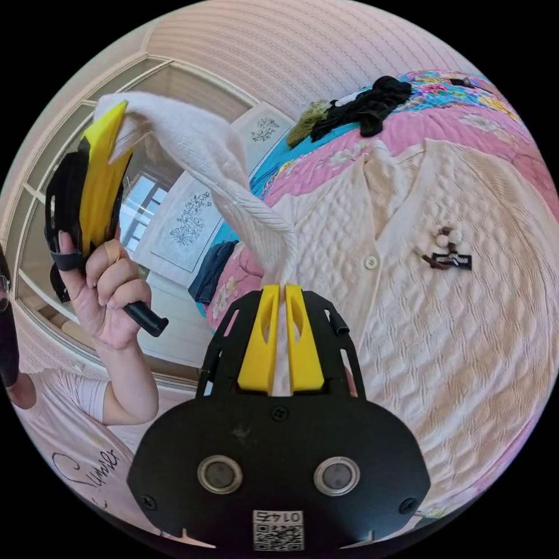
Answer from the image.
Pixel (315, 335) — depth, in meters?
It's 0.078 m away.

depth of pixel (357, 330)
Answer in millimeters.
Around 169 mm.

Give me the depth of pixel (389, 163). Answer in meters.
0.197 m, roughly.

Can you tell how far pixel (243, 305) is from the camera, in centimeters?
Its depth is about 9.6 cm.

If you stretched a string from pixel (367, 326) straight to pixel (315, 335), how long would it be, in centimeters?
That's roughly 11.9 cm.

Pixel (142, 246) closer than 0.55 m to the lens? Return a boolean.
False

